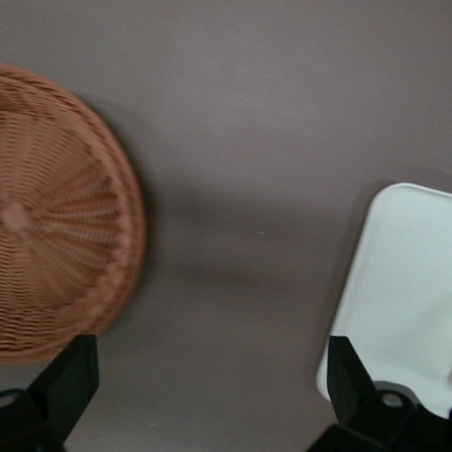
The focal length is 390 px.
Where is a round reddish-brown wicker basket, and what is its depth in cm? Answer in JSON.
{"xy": [32, 224], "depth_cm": 41.3}
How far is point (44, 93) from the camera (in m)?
0.347
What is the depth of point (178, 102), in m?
0.397
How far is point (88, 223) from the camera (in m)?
0.412
